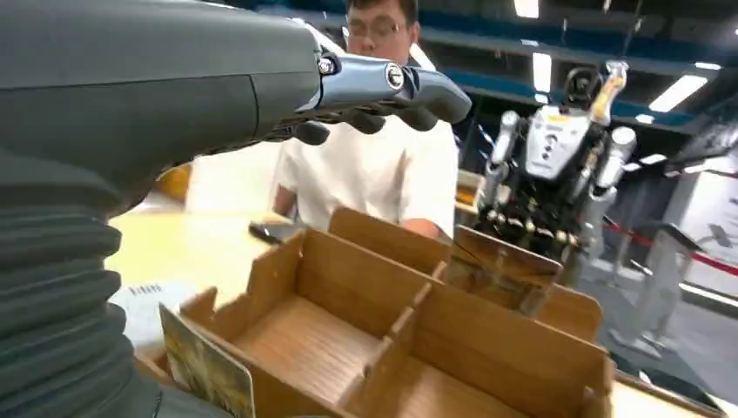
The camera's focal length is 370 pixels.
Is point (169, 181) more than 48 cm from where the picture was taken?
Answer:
Yes
